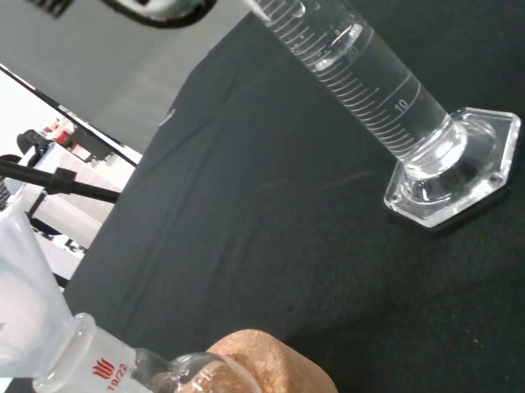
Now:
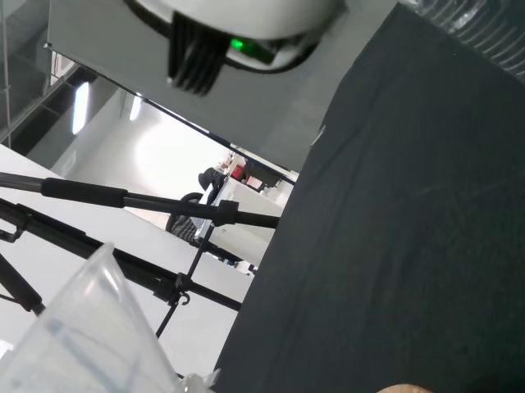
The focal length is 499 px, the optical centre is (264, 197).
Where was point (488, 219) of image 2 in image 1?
[316, 211]
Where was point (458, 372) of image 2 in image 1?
[283, 325]
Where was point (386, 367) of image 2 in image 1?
[224, 325]
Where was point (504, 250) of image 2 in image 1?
[325, 236]
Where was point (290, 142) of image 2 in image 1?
[130, 116]
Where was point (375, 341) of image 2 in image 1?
[216, 305]
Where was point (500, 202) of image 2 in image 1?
[326, 200]
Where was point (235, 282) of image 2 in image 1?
[50, 255]
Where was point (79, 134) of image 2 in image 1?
out of view
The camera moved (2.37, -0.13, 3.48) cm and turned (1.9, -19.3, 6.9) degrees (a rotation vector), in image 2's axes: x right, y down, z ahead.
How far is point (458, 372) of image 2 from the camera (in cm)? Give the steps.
In image 1: (283, 325)
Lens distortion: small
Corrected for the turn = (283, 325) rotated by (-1.9, 19.3, -6.9) degrees = (479, 340)
Shift in y = 340 − 372 = -32 px
Pixels from centre = 340 − 197 = 143 px
Depth = (focal length × move down − pixels from centre × move ahead) ÷ shift = (499 × (-0.13) − 143 × 3.48) ÷ (-32) = (-64.87 − 497.64) ÷ (-32) = -562.51 ÷ (-32) = 17.6 cm
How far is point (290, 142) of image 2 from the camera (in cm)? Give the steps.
In image 1: (130, 116)
Lens distortion: small
Corrected for the turn = (130, 116) rotated by (-1.9, 19.3, -6.9) degrees = (294, 142)
Shift in x = 294 − 290 = 4 px, too small to triangulate
Depth ≈ 213.0 cm
